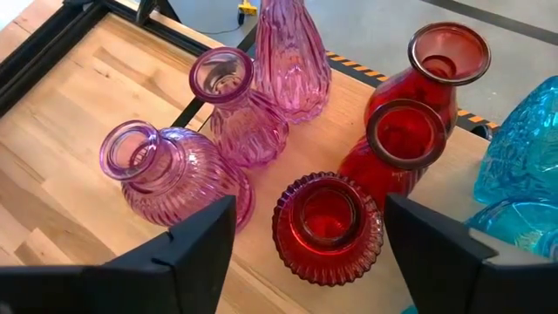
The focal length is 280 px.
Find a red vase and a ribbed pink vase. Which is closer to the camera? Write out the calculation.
Red vase: at (448, 51), depth: about 16.3 cm
Ribbed pink vase: at (248, 126), depth: about 19.9 cm
Compare the depths: 16.3 < 19.9
Closer: red vase
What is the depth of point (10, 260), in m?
0.407
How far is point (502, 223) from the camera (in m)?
0.143
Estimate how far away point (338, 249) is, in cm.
12.8
